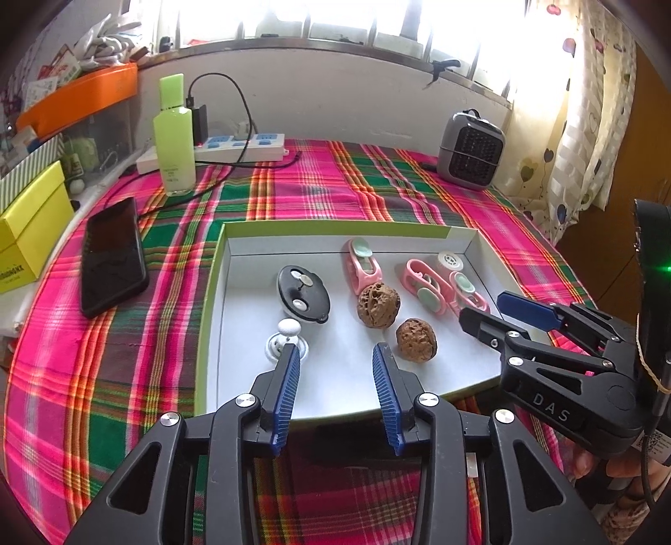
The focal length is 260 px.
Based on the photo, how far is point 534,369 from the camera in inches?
3.33

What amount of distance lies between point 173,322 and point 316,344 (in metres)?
0.105

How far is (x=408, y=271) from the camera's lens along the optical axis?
0.661 ft

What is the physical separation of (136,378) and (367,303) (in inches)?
6.63

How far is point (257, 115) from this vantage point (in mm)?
451

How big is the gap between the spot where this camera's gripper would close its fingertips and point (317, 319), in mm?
38

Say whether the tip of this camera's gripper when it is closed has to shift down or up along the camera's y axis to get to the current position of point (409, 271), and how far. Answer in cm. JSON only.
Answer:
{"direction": "up", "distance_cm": 4.6}

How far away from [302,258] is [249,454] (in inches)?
6.70

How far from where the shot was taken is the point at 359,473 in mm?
116

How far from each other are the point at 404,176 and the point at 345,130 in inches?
9.32

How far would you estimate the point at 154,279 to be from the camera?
180 millimetres

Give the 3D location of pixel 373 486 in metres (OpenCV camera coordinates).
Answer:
(0.021, 0.112, 0.111)

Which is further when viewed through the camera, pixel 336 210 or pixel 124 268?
pixel 336 210

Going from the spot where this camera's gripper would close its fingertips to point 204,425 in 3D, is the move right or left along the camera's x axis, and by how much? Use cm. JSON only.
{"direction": "left", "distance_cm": 4.2}

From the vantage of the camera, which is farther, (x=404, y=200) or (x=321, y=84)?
(x=321, y=84)

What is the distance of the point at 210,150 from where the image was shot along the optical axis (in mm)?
318

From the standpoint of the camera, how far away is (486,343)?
136 millimetres

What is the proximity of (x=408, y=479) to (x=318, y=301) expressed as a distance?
0.130 metres

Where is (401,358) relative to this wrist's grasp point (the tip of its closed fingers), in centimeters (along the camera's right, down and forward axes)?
(4.5, 1.5, 3.7)

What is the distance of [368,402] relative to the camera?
0.145m

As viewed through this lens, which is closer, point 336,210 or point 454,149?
point 336,210

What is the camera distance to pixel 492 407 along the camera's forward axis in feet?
0.484

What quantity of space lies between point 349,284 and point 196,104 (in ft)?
1.735

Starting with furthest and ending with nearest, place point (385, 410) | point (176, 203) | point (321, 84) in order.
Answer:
point (321, 84) → point (176, 203) → point (385, 410)

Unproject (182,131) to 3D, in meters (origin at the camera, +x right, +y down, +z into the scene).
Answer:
(-0.176, -0.176, 0.220)

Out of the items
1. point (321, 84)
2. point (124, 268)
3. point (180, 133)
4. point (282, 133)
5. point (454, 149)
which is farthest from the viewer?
point (282, 133)

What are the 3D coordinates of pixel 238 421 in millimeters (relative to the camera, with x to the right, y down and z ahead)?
(-29, 41, 67)
